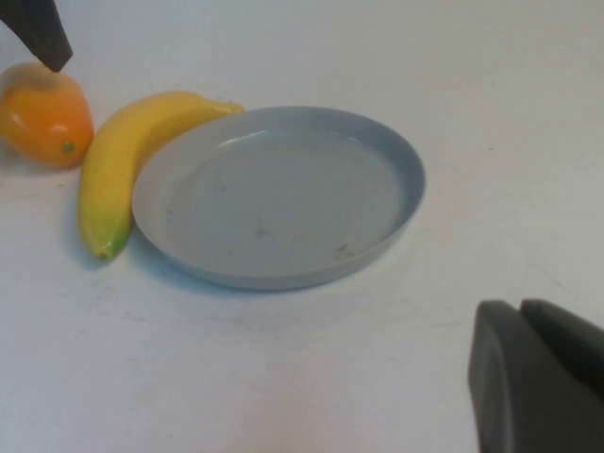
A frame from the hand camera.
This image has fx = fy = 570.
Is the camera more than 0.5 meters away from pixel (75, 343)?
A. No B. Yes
A.
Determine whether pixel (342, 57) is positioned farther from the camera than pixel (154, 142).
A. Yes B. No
A.
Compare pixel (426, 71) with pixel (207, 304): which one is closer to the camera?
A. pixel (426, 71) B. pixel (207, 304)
B.
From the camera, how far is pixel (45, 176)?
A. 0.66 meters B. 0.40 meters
B.
